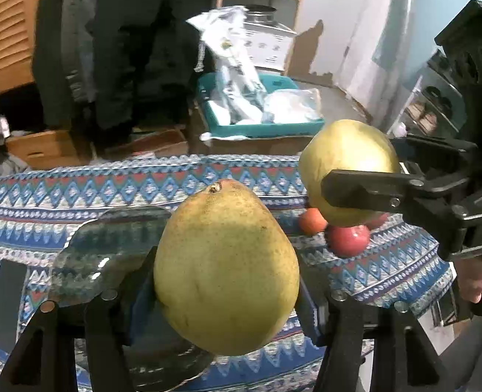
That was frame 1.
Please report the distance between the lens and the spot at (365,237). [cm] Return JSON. {"answer_cm": 33.5}
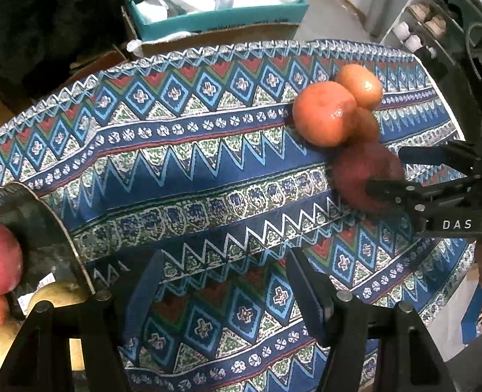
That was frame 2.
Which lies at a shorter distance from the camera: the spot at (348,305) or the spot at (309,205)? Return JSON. {"answer": "spot at (348,305)"}
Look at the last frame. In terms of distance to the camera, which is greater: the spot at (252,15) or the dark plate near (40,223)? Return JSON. {"answer": "spot at (252,15)"}
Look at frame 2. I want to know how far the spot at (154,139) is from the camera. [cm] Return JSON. {"answer_cm": 17.9}
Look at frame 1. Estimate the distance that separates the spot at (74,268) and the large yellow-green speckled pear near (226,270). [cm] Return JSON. {"answer_cm": 31.6}
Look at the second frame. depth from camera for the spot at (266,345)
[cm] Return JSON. {"answer_cm": 15.4}
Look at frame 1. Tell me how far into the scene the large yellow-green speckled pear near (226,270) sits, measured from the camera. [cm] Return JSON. {"answer_cm": 7.1}
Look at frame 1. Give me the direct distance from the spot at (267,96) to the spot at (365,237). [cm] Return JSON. {"answer_cm": 45.6}
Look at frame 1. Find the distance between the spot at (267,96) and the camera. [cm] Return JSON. {"answer_cm": 59.9}
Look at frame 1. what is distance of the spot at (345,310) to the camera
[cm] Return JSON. {"answer_cm": 6.7}
